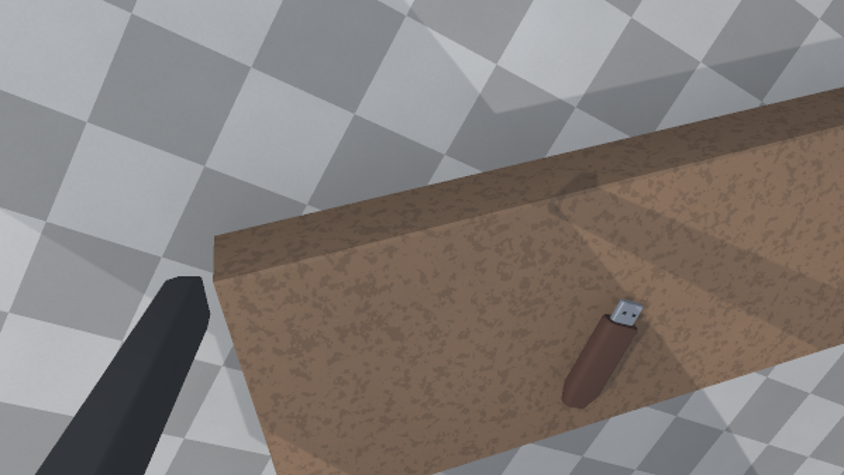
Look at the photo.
**Question:** Is the box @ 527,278 still farther away than 0.05 m along the line the tool tip is pointing? Answer in JSON.
**Answer:** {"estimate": true}

**Question:** gripper axis vs the plug @ 600,355: inside 0.044 m? Answer in JSON.
**Answer:** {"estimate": false}

**Question:** Lateral offset direction of the box relative to the TCP: left or right? Answer in JSON.
**Answer:** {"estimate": "right"}

